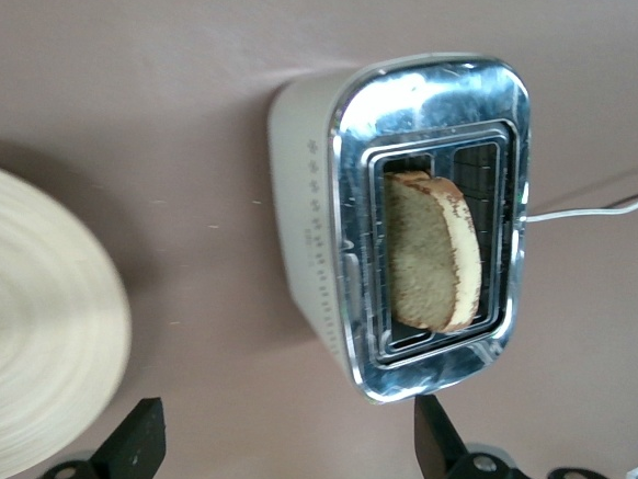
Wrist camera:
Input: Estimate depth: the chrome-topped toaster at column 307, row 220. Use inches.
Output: It's 12.4 in away.
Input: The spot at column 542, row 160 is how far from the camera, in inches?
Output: Estimated at 21.1 in.
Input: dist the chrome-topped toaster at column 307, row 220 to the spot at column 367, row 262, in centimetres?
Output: 6.3 cm
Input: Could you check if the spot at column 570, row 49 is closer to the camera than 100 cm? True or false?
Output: True
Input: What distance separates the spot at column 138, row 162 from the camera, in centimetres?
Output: It's 37.7 cm away.
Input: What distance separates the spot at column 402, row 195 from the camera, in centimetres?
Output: Approximately 26.8 cm.
